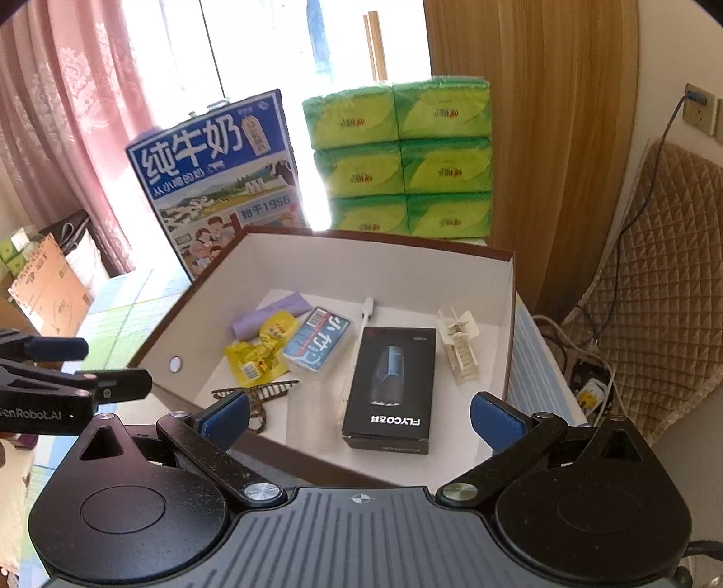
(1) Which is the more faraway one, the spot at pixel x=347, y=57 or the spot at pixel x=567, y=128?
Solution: The spot at pixel x=347, y=57.
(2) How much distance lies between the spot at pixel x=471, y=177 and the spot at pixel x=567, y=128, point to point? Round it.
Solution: Around 31 cm.
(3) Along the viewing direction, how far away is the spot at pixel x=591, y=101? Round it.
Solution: Around 46 cm.
